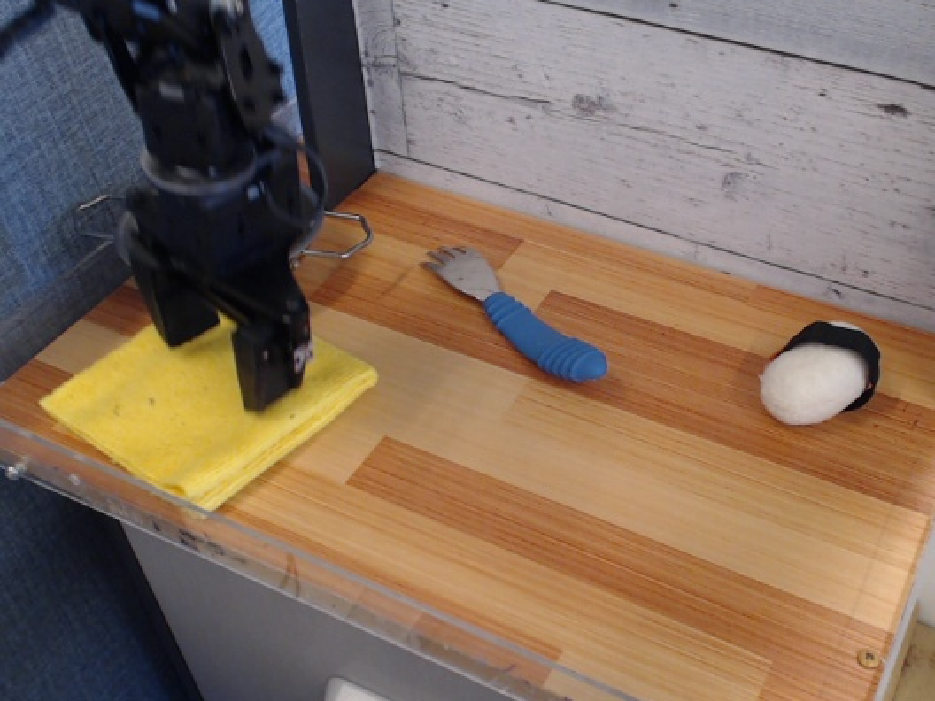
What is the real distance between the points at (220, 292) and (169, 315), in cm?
4.4
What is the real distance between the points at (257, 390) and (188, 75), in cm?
12.9
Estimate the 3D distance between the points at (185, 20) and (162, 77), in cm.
5.2
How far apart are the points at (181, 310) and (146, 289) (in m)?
0.020
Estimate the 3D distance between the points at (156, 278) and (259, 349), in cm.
6.7
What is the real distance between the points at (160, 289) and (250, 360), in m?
0.063
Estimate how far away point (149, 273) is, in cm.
44.6
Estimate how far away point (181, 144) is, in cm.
38.1
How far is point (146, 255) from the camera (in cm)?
44.5
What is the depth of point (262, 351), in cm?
42.3
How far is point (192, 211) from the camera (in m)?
0.399
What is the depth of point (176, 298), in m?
0.466
